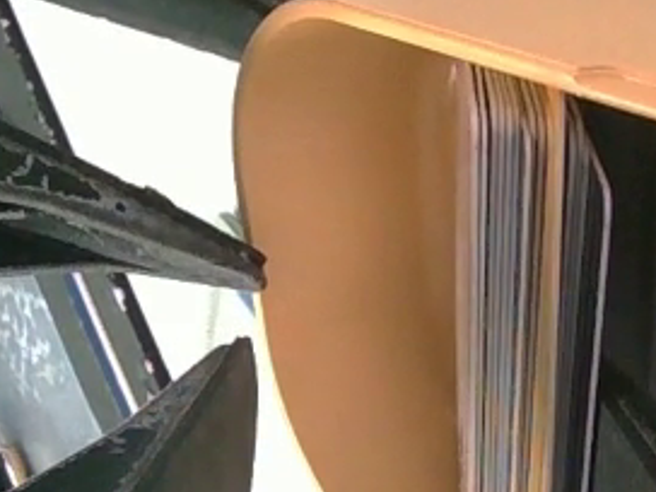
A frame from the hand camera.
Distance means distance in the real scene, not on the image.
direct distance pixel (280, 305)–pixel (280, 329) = 0.5 centimeters
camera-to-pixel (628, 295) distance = 14.0 centimeters
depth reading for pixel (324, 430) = 19.0 centimeters
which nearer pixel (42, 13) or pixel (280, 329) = Pixel (280, 329)
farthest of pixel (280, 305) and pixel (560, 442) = Pixel (280, 305)
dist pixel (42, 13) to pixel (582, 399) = 32.1 centimeters
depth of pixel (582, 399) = 13.0 centimeters
